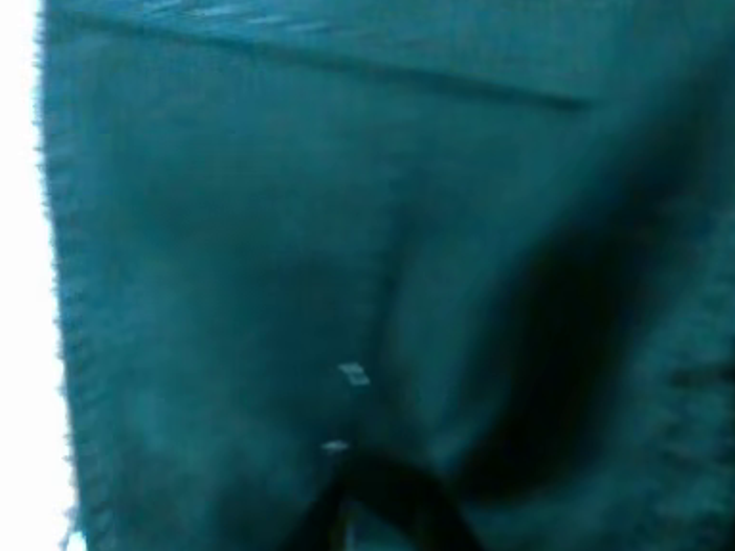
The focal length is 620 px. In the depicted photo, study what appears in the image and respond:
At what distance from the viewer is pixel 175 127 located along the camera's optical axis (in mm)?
99

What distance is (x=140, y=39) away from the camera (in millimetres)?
95

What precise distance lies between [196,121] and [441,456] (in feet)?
0.236

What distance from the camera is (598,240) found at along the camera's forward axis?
0.113 metres

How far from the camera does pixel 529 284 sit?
11.2 cm

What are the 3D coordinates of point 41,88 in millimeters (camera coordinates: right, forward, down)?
(-48, 93, -27)

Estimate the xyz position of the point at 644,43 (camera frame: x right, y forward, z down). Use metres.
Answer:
(0.047, 0.106, -0.040)

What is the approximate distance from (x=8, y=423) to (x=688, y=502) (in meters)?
0.129

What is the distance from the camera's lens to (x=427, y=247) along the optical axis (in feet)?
0.355

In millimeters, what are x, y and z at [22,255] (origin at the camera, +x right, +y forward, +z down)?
(-56, 102, -3)

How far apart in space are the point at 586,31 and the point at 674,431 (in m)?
0.077

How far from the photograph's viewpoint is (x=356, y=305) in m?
0.109

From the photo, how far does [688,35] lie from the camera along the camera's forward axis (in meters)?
0.107

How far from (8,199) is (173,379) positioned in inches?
1.52

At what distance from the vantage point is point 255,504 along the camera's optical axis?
0.371 feet

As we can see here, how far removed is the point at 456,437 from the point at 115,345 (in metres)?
0.062

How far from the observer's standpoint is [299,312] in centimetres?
10.9

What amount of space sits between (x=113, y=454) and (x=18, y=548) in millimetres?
33
